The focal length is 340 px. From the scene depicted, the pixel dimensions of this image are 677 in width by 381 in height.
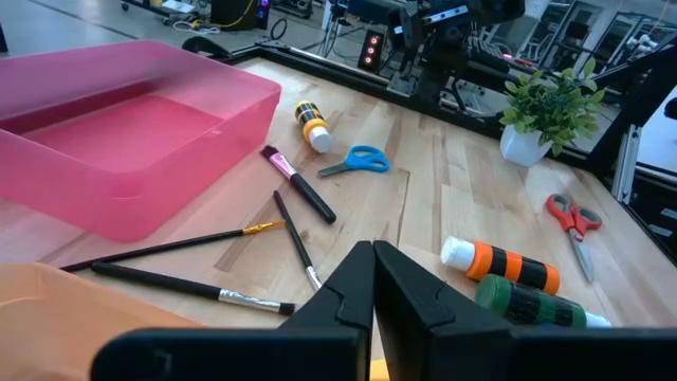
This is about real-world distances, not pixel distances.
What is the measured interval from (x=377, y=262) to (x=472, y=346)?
0.046m

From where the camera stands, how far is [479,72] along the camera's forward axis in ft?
3.455

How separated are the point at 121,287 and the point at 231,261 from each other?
0.071 m

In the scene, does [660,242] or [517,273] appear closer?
[517,273]

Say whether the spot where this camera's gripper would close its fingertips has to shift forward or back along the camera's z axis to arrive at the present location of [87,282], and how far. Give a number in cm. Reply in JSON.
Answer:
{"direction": "forward", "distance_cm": 3.1}

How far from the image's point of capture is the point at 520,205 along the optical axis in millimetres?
469

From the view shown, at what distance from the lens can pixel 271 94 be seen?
37.6 centimetres

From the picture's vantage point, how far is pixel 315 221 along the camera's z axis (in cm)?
32.2

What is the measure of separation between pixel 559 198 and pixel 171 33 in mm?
4123

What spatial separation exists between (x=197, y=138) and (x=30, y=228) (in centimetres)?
12.6

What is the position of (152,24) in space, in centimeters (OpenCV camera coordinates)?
(-203.3, -182.1, 365.3)

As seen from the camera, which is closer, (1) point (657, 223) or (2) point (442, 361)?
(2) point (442, 361)

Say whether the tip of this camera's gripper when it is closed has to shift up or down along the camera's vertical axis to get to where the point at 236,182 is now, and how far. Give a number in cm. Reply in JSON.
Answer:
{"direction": "up", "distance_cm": 3.0}

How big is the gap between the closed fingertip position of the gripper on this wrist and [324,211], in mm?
218

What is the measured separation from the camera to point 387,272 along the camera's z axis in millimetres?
82

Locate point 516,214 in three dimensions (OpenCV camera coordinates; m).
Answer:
(0.228, 0.027, 0.445)

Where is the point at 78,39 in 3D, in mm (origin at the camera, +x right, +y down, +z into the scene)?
(-2162, -1269, 2788)

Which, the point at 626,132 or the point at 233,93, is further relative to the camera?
the point at 626,132

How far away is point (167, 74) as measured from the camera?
0.435 meters

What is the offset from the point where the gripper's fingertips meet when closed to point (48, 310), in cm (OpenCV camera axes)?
(-13.7, 3.1, 3.7)

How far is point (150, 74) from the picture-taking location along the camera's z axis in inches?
17.08

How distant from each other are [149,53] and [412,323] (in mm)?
476

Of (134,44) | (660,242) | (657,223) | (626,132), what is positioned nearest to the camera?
(134,44)

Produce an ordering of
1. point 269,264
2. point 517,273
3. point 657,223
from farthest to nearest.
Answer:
1. point 657,223
2. point 517,273
3. point 269,264

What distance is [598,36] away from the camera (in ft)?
11.176

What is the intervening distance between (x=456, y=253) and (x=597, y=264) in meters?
0.219

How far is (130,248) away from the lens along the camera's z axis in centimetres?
24.2
